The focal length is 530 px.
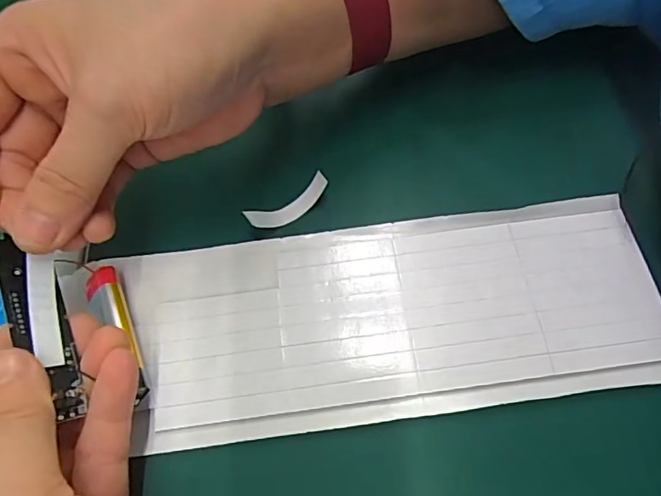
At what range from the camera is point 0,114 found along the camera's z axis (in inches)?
7.20

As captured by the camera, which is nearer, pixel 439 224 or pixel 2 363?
pixel 2 363

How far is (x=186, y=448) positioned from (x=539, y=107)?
0.220 meters

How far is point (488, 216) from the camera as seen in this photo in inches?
8.71

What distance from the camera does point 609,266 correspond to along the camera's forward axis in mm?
209

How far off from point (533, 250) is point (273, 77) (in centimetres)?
12.5

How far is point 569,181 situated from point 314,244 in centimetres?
11.3

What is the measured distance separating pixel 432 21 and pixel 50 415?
0.208m

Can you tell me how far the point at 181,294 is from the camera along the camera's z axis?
0.703ft

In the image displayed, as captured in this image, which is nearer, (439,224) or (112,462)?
(112,462)

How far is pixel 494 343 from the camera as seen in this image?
197mm

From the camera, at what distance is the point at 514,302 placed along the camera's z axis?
8.02 inches

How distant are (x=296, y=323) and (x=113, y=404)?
6.9 centimetres

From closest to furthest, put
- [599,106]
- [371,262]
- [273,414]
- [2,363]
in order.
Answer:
[2,363]
[273,414]
[371,262]
[599,106]

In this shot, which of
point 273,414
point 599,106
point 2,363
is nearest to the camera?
point 2,363

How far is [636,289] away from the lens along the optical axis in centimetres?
20.3

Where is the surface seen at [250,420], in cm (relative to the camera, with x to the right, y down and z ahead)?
(-2.9, 6.2, 19.2)

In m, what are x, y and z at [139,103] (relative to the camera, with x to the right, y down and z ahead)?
(-0.059, -0.045, 0.165)

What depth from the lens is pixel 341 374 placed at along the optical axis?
7.71 inches

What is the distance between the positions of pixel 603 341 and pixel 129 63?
19.0cm

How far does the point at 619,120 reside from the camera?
9.60 inches

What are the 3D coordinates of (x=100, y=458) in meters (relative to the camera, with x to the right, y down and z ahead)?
(-0.071, 0.065, 0.165)

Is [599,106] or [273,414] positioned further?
[599,106]
